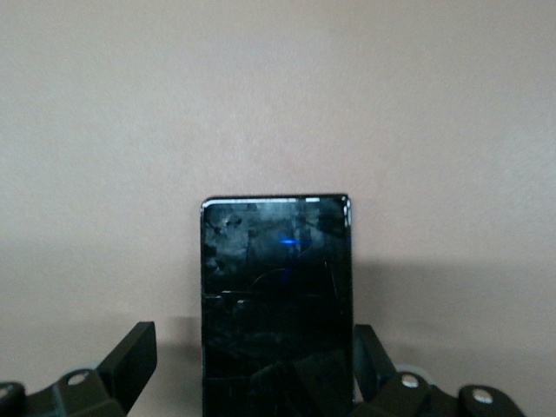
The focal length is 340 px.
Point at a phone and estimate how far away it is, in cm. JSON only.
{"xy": [276, 297], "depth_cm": 15.8}
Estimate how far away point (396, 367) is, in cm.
16.5
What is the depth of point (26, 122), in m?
0.176
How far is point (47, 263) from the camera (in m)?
0.175
